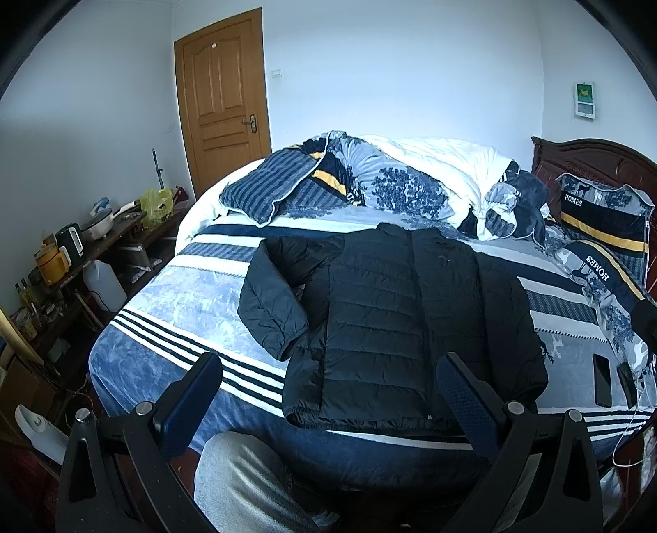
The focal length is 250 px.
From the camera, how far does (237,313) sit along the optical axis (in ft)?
1.93

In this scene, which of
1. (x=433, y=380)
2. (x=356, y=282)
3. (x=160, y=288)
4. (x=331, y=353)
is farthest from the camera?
(x=160, y=288)

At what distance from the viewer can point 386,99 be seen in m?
1.56

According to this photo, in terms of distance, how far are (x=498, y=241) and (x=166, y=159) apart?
109.67 inches

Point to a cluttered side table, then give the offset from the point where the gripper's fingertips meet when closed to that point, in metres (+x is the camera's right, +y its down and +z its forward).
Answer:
(117, 231), offset (-1.353, -0.363, 1.048)

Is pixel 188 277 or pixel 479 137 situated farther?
pixel 479 137

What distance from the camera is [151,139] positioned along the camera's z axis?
1673 mm

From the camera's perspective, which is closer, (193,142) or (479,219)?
(479,219)

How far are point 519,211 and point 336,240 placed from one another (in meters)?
0.79

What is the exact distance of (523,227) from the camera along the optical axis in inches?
31.44

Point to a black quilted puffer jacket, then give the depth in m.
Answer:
(393, 323), 0.492 m

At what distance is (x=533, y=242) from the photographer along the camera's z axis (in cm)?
82.6

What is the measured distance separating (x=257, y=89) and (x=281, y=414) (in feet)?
7.75

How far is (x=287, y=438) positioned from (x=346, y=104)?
2139 millimetres

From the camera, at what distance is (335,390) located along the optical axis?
39.0cm

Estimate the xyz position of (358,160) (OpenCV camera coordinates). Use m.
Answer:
(0.139, -0.545, 1.029)

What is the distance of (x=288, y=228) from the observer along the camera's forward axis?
95.5cm

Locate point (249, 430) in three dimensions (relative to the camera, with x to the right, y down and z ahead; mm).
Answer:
(-137, 260, 371)

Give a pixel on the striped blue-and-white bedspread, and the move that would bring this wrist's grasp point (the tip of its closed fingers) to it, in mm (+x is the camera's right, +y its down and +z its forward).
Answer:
(177, 303), offset (-426, 26, 493)

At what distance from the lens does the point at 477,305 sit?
0.51 m
